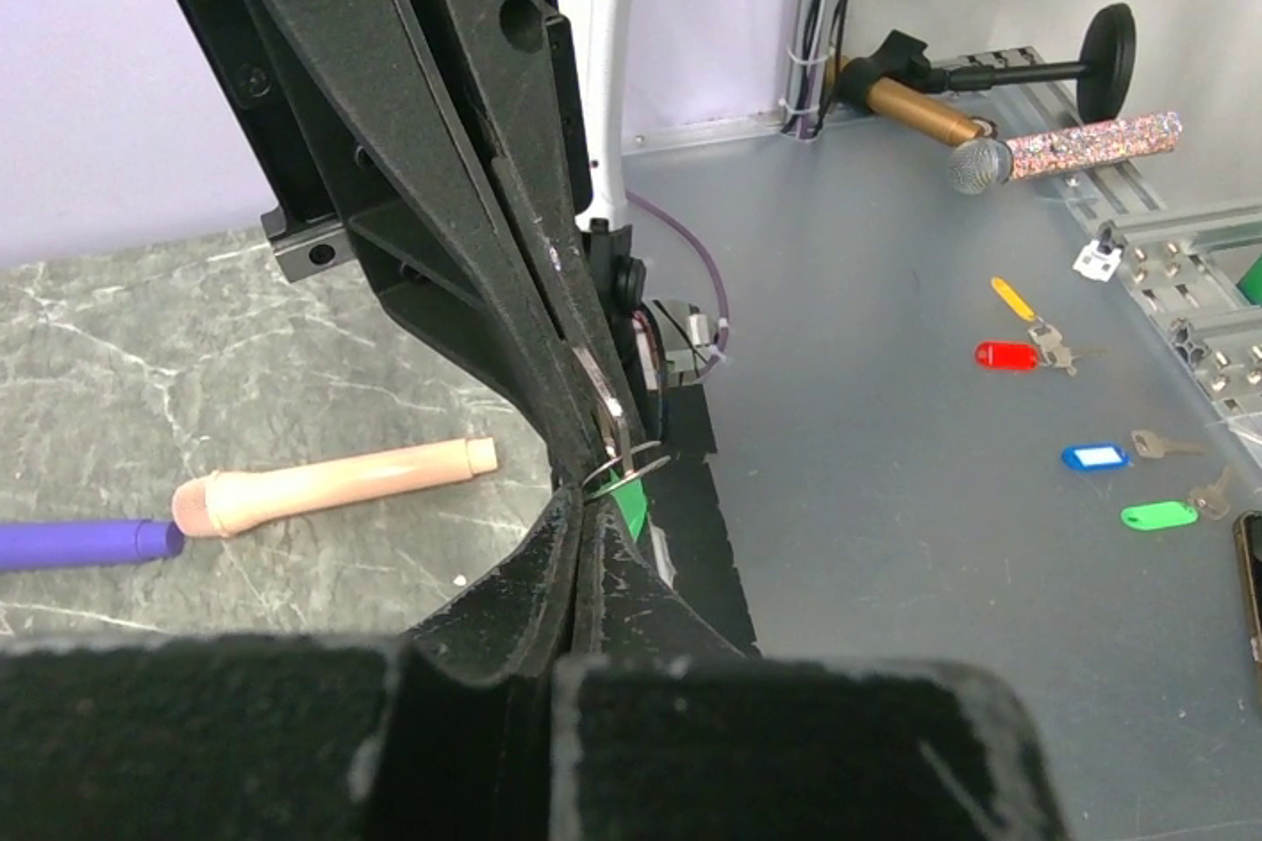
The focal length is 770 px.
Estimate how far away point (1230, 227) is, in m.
0.663
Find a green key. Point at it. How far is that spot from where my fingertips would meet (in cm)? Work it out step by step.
Where the fingertips would meet: pixel (589, 508), depth ~ 14.9 cm
Green key: pixel (1166, 515), depth ~ 53.1 cm
Forward = object depth - fingertip depth = 53.1 - 14.9 = 38.2 cm
Right of the fingertips ~ 38.6 cm
Down from the fingertips ~ 5.1 cm
Straight-line distance = sqrt(forward**2 + right**2 + down**2) = sqrt(38.2**2 + 38.6**2 + 5.1**2) = 54.5 cm
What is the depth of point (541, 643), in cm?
7.8
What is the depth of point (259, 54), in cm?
14.3
